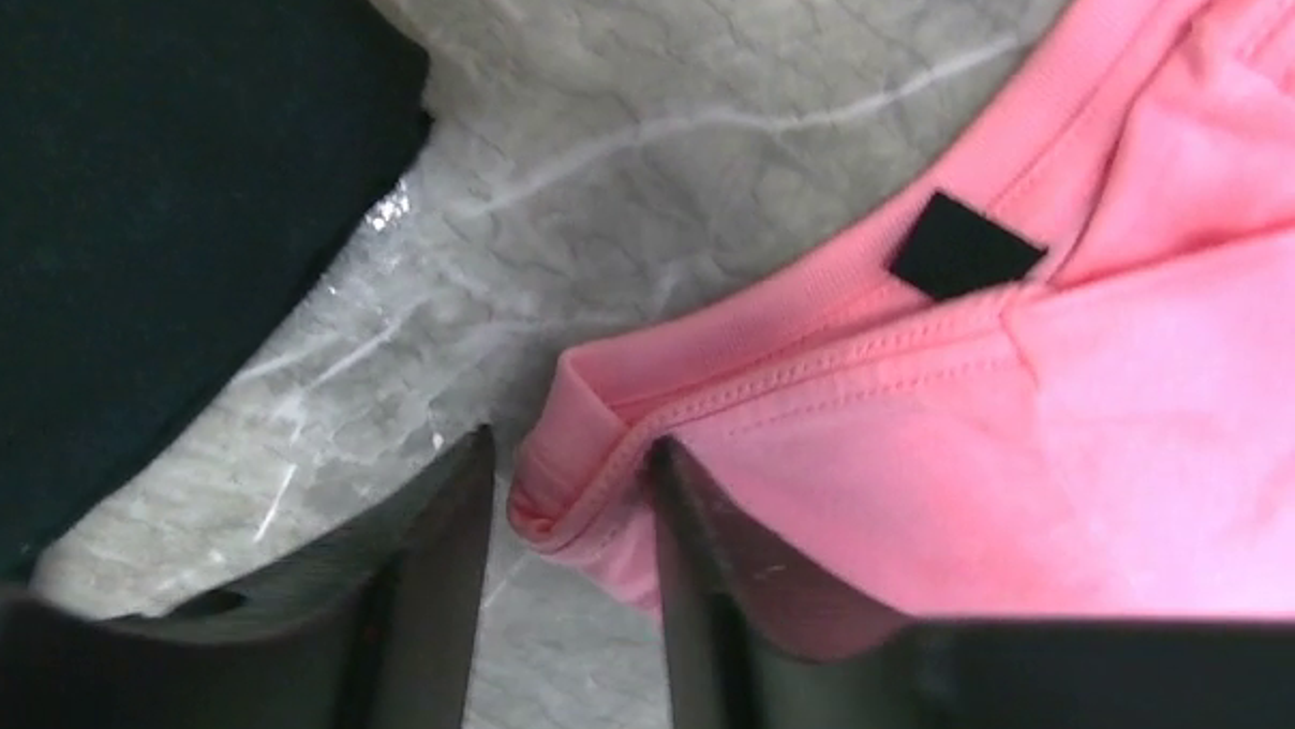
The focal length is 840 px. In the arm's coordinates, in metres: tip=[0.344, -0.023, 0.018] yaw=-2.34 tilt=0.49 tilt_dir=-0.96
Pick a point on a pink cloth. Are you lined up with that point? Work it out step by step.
Pink cloth: pixel (1064, 444)
Going straight down, the gripper lands at: (572, 452)
Offset right in the picture ≈ 0.090 m
Offset up in the picture ≈ 0.001 m
Picture right, in the arm's axes = (cos(yaw), sin(yaw)) = (cos(-2.34), sin(-2.34)) = (-0.696, -0.718)
Picture up, in the arm's axes = (-sin(yaw), cos(yaw)) = (0.718, -0.696)
Move = offset right × picture right + offset up × picture up = 0.090 × (-0.696, -0.718) + 0.001 × (0.718, -0.696) = (-0.062, -0.065) m
Target = tip + move = (0.344, -0.023) + (-0.062, -0.065) = (0.282, -0.088) m
Length of the move = √((-0.062)² + (-0.065)²) = 0.090 m
Lined up (within 0.02 m)? 0.090 ≥ 0.02, so no
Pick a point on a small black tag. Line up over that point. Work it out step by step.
Small black tag: pixel (955, 254)
Going straight down, the gripper lands at: (572, 452)
Offset right in the picture ≈ 0.064 m
Offset up in the picture ≈ 0.036 m
Picture right, in the arm's axes = (cos(yaw), sin(yaw)) = (cos(-2.34), sin(-2.34)) = (-0.696, -0.718)
Picture up, in the arm's axes = (-sin(yaw), cos(yaw)) = (0.718, -0.696)
Move = offset right × picture right + offset up × picture up = 0.064 × (-0.696, -0.718) + 0.036 × (0.718, -0.696) = (-0.019, -0.071) m
Target = tip + move = (0.344, -0.023) + (-0.019, -0.071) = (0.325, -0.094) m
Length of the move = √((-0.019)² + (-0.071)²) = 0.073 m
Lined up before moving (within 0.02 m)? 0.073 ≥ 0.02, so no
